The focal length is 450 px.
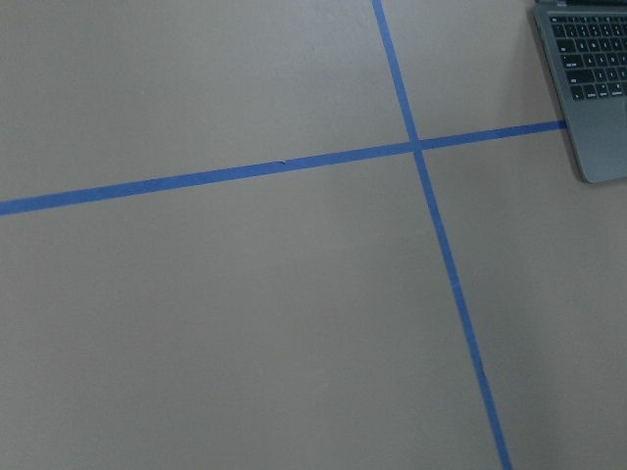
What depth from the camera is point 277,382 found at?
359 millimetres

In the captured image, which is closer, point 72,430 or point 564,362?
point 72,430

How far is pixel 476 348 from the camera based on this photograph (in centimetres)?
41.8

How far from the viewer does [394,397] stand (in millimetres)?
386

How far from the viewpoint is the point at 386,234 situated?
410mm

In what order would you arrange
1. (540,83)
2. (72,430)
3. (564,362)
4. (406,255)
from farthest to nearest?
(540,83), (564,362), (406,255), (72,430)

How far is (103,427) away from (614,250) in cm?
51.6

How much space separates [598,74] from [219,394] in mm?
530

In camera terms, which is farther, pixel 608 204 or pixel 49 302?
pixel 608 204

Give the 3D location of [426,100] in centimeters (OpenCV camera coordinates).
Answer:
(11.1, -13.4, 44.7)

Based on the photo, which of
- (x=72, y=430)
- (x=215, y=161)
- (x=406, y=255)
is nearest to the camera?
(x=72, y=430)

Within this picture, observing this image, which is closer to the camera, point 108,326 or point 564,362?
point 108,326

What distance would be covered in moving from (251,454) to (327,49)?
0.354m

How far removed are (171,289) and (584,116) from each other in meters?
0.469

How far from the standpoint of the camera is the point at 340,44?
428 millimetres

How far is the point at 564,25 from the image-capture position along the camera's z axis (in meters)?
0.516

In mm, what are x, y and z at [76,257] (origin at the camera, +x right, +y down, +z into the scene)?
(-172, 15, 331)

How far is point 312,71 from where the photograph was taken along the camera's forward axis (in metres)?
0.414

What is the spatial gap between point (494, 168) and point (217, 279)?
0.294 metres

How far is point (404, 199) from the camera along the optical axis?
0.421 m

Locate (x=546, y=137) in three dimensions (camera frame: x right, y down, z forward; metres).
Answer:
(0.249, -0.106, 0.486)

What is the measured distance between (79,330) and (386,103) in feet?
1.064

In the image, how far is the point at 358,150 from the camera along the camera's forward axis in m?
0.415
